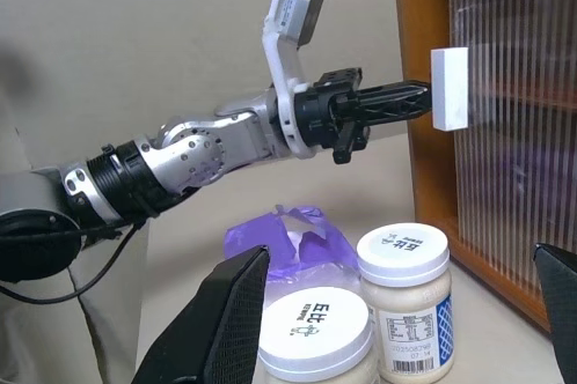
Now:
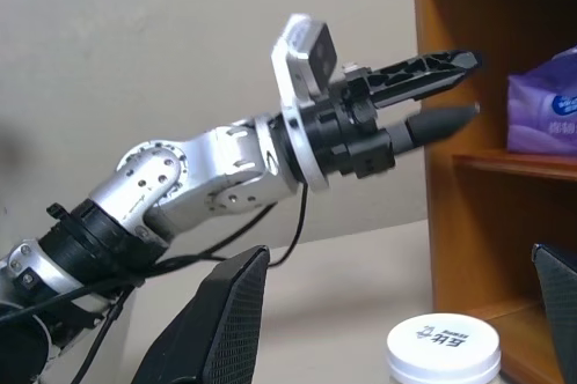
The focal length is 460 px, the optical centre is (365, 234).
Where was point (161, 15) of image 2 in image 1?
out of view
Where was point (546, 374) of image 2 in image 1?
[502, 272]
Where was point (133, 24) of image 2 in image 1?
out of view
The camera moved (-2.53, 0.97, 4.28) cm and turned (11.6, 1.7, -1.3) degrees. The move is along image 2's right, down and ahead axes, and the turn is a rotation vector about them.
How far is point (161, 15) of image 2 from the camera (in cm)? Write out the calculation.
Same point in image 1: out of view, so can't triangulate
Depth by eye ≈ 84.6 cm
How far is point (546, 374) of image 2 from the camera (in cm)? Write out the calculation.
Same point in image 1: (502, 272)
Lens distortion: small
Without the rotation = (502, 272) rotated by (-11.6, -1.7, 1.3) degrees = (490, 371)
Parallax in x = 490 − 546 = -56 px
Pixels from centre = 490 − 365 = 125 px
Depth = (focal length × move right − pixels from centre × move ahead) ÷ parallax = (460 × (-2.53) − 125 × 4.28) ÷ (-56) = (-1163.8 − 535) ÷ (-56) = -1698.8 ÷ (-56) = 30.3 cm
